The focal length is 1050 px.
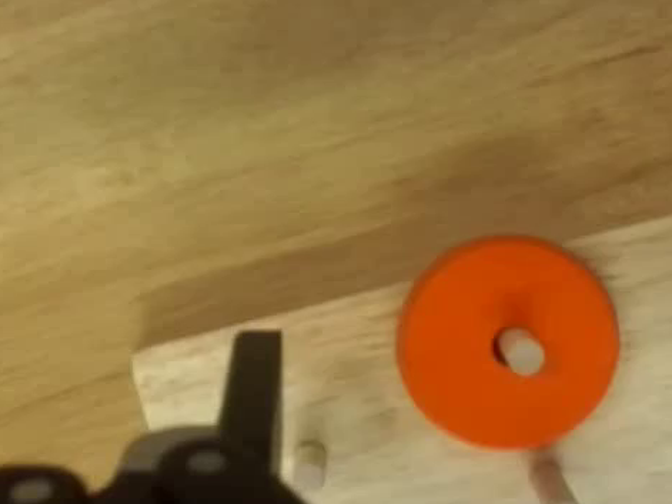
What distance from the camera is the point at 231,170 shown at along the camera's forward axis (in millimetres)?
193

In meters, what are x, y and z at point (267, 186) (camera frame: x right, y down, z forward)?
(-0.013, -0.012, 0.193)

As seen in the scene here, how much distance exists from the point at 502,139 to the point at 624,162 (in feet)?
0.073

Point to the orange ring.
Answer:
(460, 357)

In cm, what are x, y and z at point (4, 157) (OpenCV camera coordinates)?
(-6.2, -1.8, 19.4)

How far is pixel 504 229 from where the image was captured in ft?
0.634

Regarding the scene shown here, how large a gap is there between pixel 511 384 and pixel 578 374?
0.012 m

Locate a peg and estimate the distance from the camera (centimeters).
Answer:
[524,354], 17.8 centimeters

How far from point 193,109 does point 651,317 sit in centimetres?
9.2

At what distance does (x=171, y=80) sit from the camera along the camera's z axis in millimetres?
191

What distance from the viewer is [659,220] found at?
19.1 centimetres

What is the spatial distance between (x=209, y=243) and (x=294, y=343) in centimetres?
2.5

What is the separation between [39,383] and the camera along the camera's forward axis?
0.655 ft

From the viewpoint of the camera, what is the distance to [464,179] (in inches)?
7.57

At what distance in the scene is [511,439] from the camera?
18.3cm

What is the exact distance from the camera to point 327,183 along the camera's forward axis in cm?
19.3
